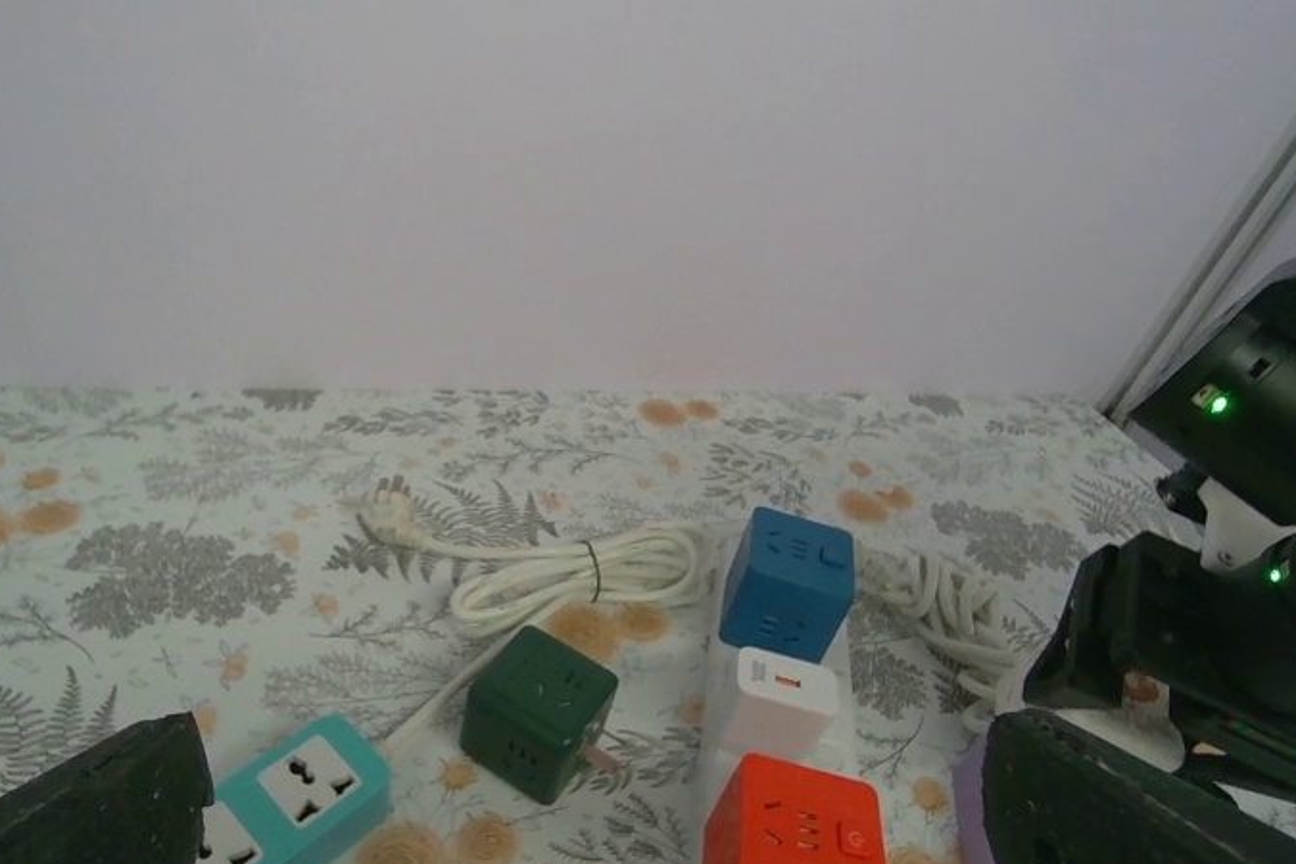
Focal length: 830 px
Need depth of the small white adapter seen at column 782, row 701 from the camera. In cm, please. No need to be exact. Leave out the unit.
39
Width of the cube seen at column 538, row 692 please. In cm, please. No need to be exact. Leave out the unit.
6
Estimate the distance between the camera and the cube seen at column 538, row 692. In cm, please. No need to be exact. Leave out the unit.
40
